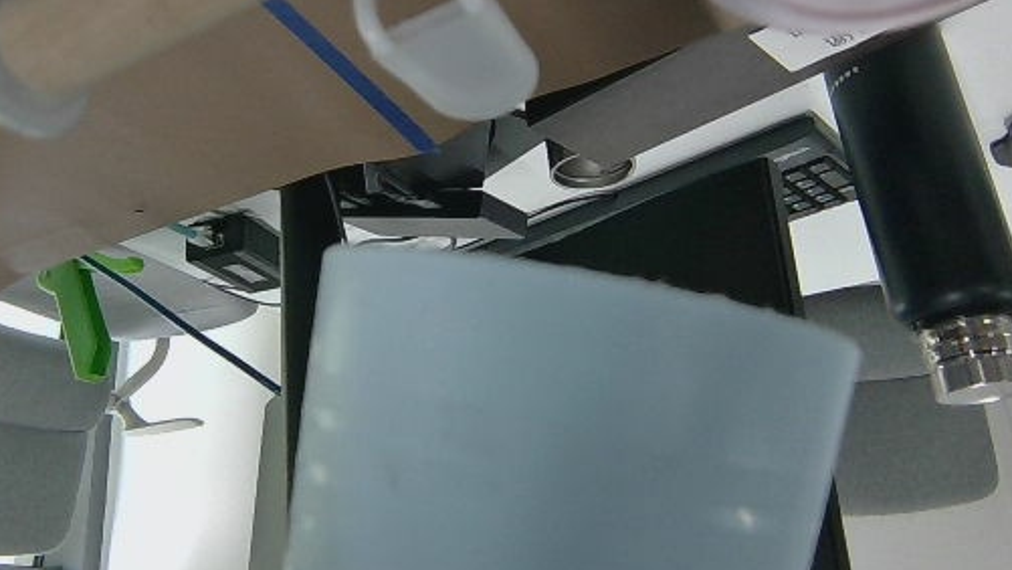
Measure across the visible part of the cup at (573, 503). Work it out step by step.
Physical size ≈ 6.6 cm
Opposite edges: (298, 471), (818, 532)
Size in the image = √((818 − 298)² + (532 − 471)²) = 524 px
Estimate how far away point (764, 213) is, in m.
0.436
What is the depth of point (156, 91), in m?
0.428
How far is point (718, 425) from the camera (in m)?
0.106
